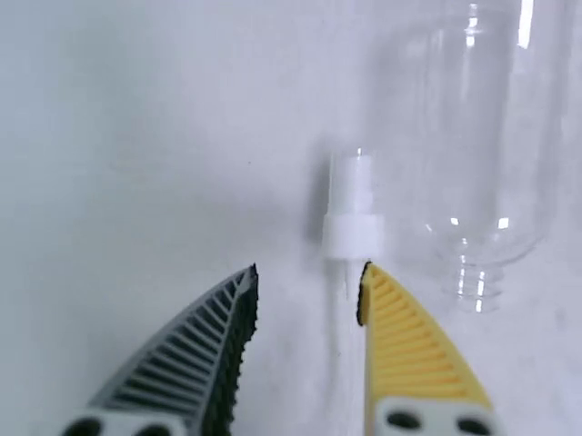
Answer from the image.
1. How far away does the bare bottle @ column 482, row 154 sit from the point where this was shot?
16.1 cm
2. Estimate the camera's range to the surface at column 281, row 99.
18.1 cm
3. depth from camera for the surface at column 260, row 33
18.2 cm
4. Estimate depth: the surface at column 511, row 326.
15.9 cm
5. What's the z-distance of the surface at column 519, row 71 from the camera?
15.8 cm
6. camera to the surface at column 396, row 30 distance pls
16.9 cm
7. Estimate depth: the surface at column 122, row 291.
20.0 cm
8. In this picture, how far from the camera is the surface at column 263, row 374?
18.3 cm
